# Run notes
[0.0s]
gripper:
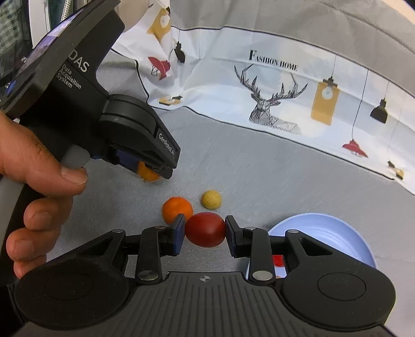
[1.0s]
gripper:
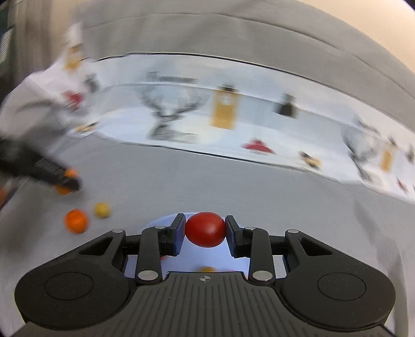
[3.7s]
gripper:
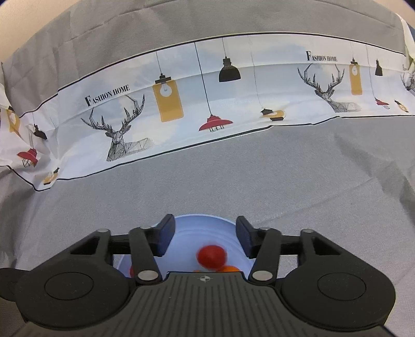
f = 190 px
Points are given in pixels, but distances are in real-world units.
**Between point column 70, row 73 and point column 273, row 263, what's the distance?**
About 56.7 cm.

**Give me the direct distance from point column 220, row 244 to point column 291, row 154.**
They're about 21.5 cm apart.

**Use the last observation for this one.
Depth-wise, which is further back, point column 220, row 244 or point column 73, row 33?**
I'd go with point column 73, row 33.

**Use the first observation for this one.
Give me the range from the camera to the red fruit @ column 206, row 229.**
Close to 12.6 cm.

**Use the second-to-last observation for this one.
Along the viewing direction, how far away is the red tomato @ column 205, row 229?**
About 12.7 cm from the camera.

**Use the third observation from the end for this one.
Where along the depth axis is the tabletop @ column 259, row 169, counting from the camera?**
31.2 cm, roughly.

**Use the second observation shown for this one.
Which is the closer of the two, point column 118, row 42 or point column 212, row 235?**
Should be point column 212, row 235.

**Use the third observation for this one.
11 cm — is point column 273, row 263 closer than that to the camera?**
Yes.

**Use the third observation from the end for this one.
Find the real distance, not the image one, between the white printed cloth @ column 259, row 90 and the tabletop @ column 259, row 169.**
That's roughly 26.0 cm.

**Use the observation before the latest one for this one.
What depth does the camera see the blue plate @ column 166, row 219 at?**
About 27.2 cm.

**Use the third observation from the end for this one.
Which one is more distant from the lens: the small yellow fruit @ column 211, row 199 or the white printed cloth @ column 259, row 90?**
The white printed cloth is more distant.

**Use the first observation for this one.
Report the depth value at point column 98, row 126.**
9.9 cm.

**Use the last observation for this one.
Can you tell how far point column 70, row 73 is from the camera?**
36.6 cm or so.

